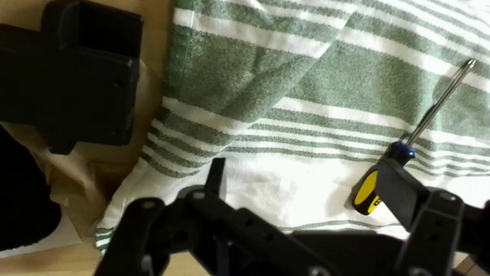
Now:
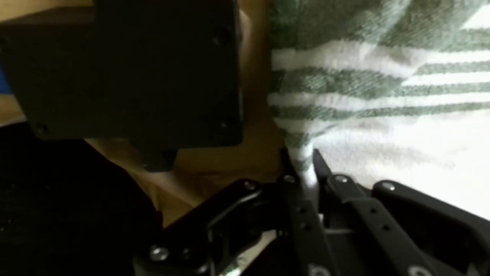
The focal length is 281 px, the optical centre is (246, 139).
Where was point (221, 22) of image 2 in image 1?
[120, 76]
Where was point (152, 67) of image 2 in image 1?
[71, 89]
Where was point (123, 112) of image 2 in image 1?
[42, 111]
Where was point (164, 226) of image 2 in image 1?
[50, 197]
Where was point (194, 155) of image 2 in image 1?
[90, 146]
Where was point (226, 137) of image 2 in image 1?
[113, 139]
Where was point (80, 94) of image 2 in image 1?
[14, 94]
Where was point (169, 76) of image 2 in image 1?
[81, 97]
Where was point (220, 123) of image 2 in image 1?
[111, 130]
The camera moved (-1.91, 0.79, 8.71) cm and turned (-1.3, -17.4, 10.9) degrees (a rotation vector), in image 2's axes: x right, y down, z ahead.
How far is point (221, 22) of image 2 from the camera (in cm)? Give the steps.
Match in image 1: (120, 76)
Lens distortion: small
Without the rotation = (120, 76) rotated by (1.3, 17.4, -10.9) degrees = (203, 90)
Parallax in y = 90 - 22 = 68 px
Pixels from centre = 90 - 139 = -49 px
Depth = (focal length * move down - pixels from centre * move ahead) / parallax = (281 * 0.79 - (-49) * 8.71) / 68 = (221.99 - (-426.79)) / 68 = 648.78 / 68 = 9.5 cm
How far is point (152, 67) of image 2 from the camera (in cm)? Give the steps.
Match in image 1: (71, 89)
Lens distortion: small
Without the rotation = (71, 89) rotated by (1.3, 17.4, -10.9) degrees = (167, 112)
Parallax in y = 112 - 67 = 45 px
Pixels from centre = 112 - 139 = -27 px
Depth = (focal length * move down - pixels from centre * move ahead) / parallax = (281 * 0.79 - (-27) * 8.71) / 45 = (221.99 - (-235.17)) / 45 = 457.16 / 45 = 10.2 cm
